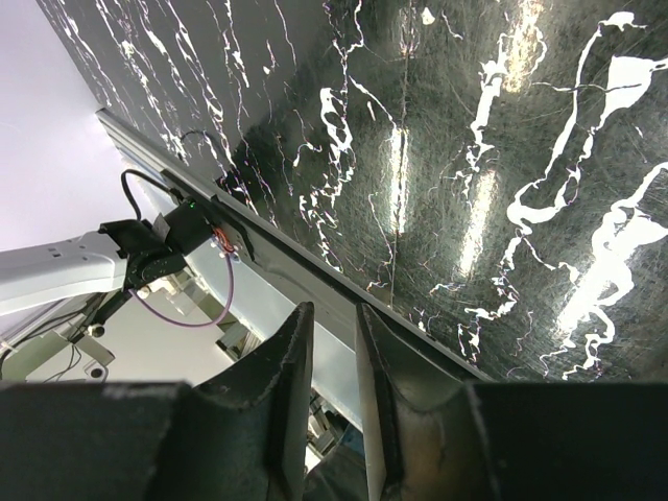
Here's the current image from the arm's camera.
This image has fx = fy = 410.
Prompt: hey which is further back, pixel <509, 124> or pixel <242, 311>
Answer in a sentence.
Response: Comparing how far pixel <509, 124> and pixel <242, 311> are from the camera, the farther is pixel <242, 311>.

Prompt: depth from camera for pixel <270, 285>
(in m) Answer in a sentence.
Response: The depth of pixel <270, 285> is 0.605 m.

Prompt: Could you estimate how far pixel <183, 200> is from the camera, in m? Answer in a sentence.
Response: From the look of it, pixel <183, 200> is 0.591 m from the camera.

Prompt: closer to camera: pixel <628, 18> or pixel <278, 22>? Answer in a sentence.
Response: The nearer to the camera, of pixel <628, 18> and pixel <278, 22>, is pixel <628, 18>.

Prompt: Any idea how far pixel <242, 311> is from pixel <270, 285>, in m? Answer in a sentence.
Response: Taking depth into account, pixel <242, 311> and pixel <270, 285> are 0.366 m apart.

Prompt: camera to pixel <588, 94> distance pls
(in m) Answer in a sentence.
Response: The z-distance from the camera to pixel <588, 94> is 0.146 m.

Prompt: Using depth, how far is pixel <509, 124> from pixel <588, 94>, in m? Answer in a sentence.
Response: Between pixel <509, 124> and pixel <588, 94>, the distance is 0.034 m.

